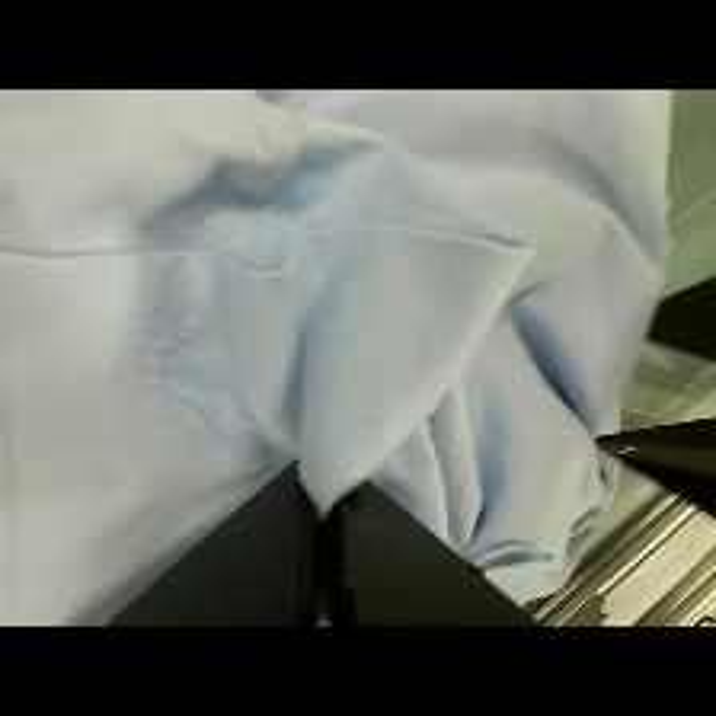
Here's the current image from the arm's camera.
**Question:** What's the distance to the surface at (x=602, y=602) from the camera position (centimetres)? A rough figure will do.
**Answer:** 45

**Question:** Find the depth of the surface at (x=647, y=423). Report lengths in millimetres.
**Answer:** 384

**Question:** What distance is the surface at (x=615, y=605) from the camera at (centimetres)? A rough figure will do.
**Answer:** 46

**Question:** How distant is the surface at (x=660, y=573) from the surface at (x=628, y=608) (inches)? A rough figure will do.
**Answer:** 1

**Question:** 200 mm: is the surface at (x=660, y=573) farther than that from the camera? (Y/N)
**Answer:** Y

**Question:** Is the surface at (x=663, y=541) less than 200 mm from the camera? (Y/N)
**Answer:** N

